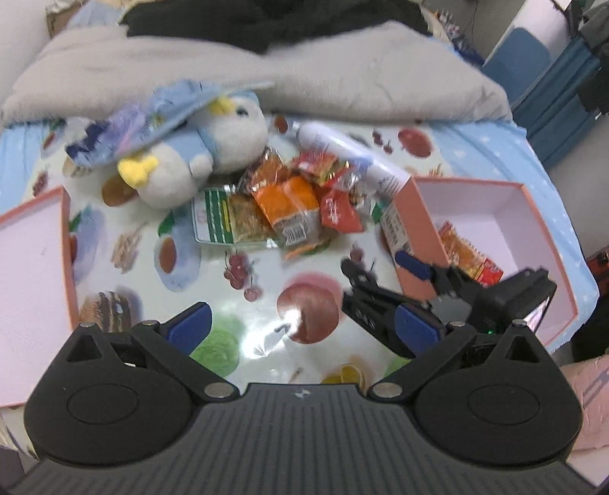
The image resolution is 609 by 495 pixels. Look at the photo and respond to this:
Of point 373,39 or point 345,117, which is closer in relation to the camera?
point 345,117

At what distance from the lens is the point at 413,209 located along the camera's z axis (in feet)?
1.255

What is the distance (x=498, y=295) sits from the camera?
131 millimetres

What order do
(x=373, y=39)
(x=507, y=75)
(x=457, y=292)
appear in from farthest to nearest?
(x=507, y=75) → (x=373, y=39) → (x=457, y=292)

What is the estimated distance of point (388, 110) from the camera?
555 mm

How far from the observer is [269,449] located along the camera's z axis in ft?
0.137

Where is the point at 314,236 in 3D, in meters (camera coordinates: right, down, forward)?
(0.015, -0.004, 0.406)

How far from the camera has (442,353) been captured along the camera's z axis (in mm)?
73

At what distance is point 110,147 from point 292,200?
0.285m

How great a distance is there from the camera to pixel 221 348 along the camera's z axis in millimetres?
330

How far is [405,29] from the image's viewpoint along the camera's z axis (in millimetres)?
675

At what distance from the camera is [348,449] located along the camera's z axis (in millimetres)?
42

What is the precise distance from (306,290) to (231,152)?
0.222 metres

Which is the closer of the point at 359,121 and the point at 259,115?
the point at 259,115

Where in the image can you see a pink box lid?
(31, 267)

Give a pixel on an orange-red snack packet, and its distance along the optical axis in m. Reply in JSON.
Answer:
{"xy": [468, 255], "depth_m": 0.474}

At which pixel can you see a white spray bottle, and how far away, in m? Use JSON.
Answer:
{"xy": [354, 152], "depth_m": 0.463}

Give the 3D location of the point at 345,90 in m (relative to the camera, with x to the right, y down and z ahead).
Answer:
(0.084, -0.304, 0.523)

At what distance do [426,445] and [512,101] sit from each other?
2.041 meters

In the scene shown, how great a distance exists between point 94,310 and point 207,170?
0.251 m
